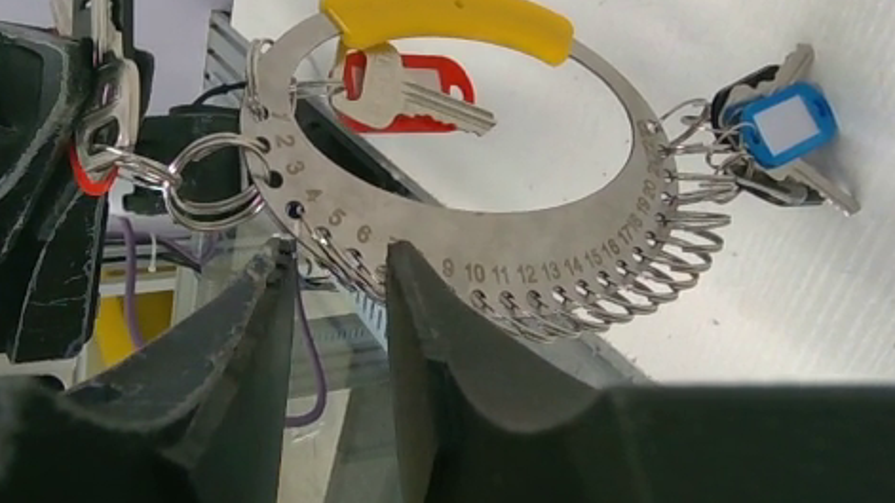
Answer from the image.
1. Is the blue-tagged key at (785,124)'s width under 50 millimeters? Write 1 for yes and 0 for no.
1
